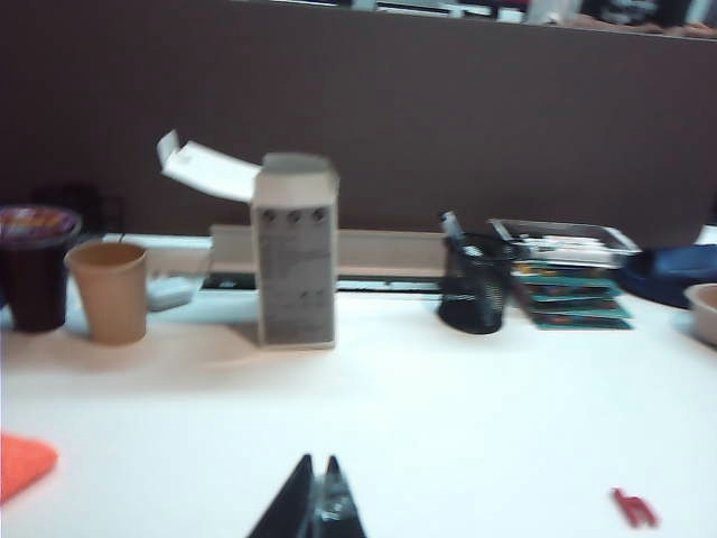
Please tell me the depth of pixel (541, 284) as seen from the camera. Report lengths in m. Digits only.
0.650
Find the distance between the dark red letter near (634, 508) and the camera. Report lengths in m. Digits only.
0.377
Is pixel (490, 177) in excess of 0.6 m from the lens? (yes/no)
Yes
Check whether the distance from the camera to pixel (234, 494) is below 0.5 m. (yes/no)
Yes
As seen in the photo, which lies farther from the camera: pixel (40, 411) or pixel (300, 324)?
pixel (300, 324)
What's the camera's distance to pixel (678, 390)? Report lengths in m. Digits only.
0.519
Given 0.2 m, is pixel (72, 406) nearer the camera than that? (yes/no)
No
I want to know how far pixel (40, 411) is from the dark red letter near (634, 508). Report lengths in m. Digits only.
0.480
